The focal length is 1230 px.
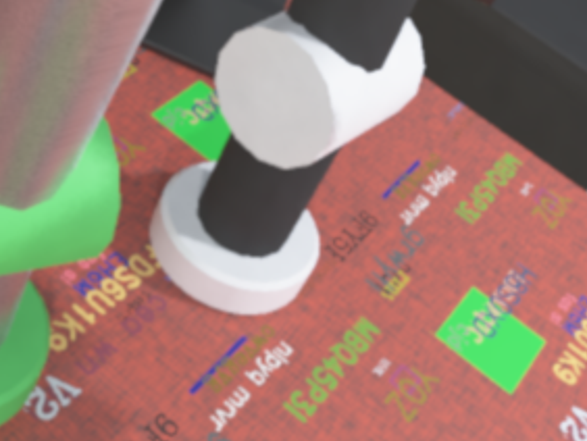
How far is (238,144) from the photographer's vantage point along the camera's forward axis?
81.0cm

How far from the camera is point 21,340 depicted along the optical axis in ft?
2.435

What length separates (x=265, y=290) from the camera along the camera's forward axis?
85.1 cm

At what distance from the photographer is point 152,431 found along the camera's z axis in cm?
77.9

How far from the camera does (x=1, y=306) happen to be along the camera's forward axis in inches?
26.89
